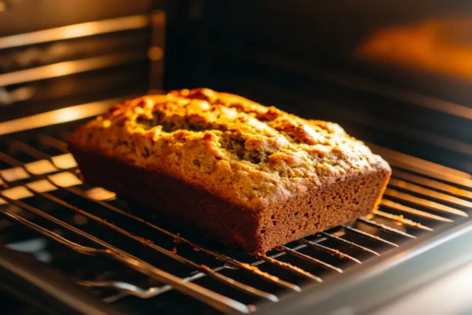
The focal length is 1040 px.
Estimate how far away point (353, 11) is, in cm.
85.6
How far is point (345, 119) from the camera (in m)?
0.900
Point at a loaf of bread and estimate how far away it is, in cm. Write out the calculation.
Pixel: (232, 166)
Edges: (72, 138), (380, 193)
Span in pixels = √((380 − 72)² + (193 − 138)²) = 313 px
Physical span ≈ 21.0 cm
Depth = focal length × physical span ÷ span in pixels = 1040 × 21.0 ÷ 313 = 69.8 cm
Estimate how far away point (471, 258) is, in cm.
59.9
